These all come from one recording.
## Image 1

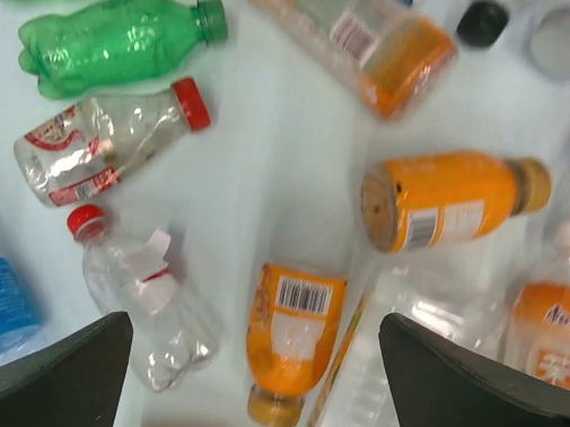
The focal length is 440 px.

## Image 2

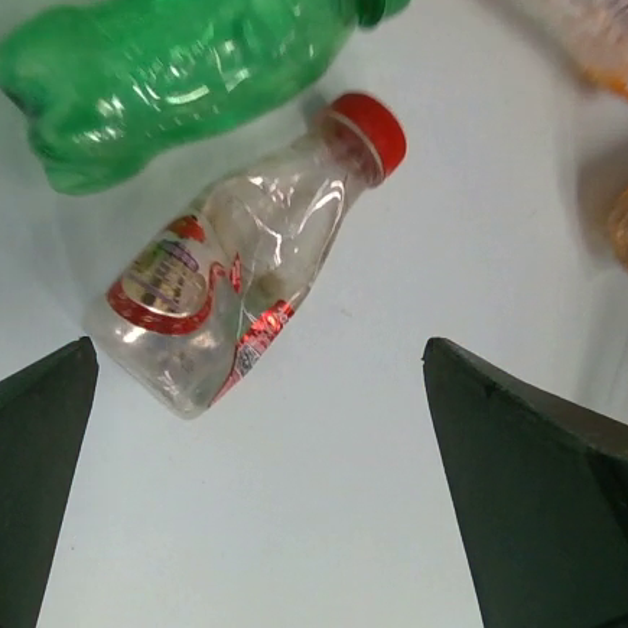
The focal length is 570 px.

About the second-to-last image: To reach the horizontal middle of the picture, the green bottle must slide right.
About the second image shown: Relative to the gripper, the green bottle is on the left.
